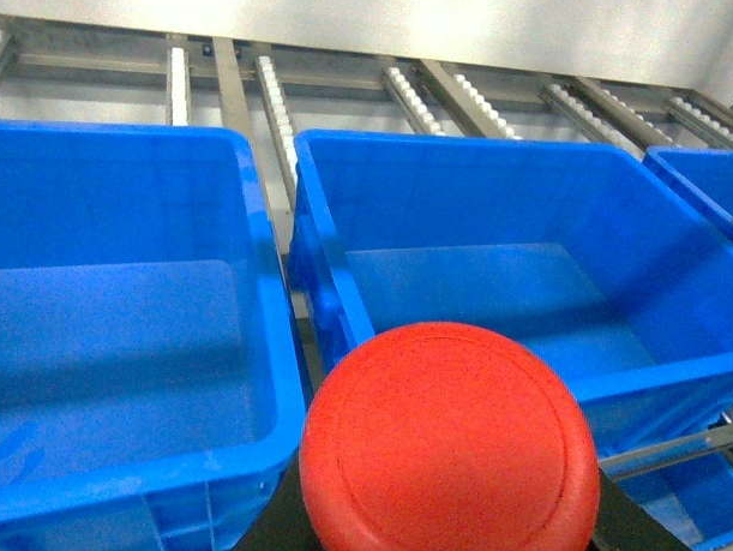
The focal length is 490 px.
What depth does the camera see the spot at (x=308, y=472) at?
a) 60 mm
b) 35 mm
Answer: a
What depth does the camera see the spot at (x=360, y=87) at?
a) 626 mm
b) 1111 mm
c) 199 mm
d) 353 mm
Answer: b
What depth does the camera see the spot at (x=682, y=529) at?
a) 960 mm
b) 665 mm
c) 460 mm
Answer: a
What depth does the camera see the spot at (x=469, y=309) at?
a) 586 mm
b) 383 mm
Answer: a
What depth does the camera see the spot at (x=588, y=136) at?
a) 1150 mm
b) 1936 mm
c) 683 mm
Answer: a
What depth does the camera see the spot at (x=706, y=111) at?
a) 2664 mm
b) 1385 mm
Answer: b
